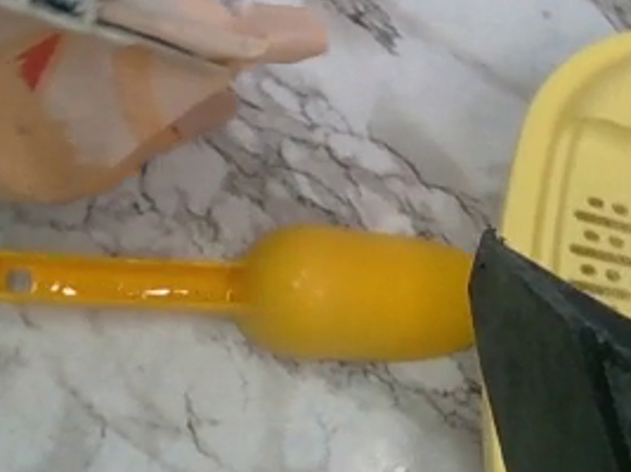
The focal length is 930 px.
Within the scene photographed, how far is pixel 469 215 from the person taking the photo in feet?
1.466

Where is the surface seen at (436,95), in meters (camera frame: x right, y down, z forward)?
(0.059, -0.070, 0.458)

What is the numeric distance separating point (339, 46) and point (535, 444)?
13.99 inches

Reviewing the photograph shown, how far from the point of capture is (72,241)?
42.9 cm

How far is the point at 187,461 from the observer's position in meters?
0.414

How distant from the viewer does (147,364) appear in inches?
16.56

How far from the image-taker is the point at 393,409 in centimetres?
42.6

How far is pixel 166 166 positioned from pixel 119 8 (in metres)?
0.171

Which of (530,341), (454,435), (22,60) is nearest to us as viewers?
(530,341)

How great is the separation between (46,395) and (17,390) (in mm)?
13

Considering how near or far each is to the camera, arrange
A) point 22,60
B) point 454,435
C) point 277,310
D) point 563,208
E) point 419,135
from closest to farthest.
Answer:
point 22,60
point 563,208
point 277,310
point 454,435
point 419,135

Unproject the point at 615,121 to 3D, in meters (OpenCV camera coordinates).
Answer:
(0.112, -0.043, 0.353)

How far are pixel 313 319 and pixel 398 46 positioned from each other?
0.501 ft

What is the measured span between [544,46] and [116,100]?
0.798 ft

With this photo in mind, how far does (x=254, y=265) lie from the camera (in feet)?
1.317

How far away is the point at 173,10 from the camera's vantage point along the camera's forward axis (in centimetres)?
28.1

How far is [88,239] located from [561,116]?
0.217 m

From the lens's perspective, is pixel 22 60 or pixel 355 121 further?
pixel 355 121

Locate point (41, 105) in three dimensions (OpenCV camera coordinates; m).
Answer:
(-0.096, -0.046, 0.315)

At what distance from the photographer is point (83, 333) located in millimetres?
421

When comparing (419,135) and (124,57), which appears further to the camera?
(419,135)

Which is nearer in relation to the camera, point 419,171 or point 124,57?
point 124,57

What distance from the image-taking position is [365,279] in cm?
40.0
